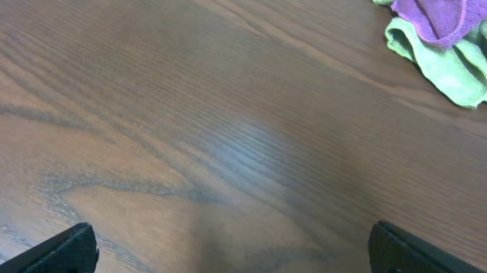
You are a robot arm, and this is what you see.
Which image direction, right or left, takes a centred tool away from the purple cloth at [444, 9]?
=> left
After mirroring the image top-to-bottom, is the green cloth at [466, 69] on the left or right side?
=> right
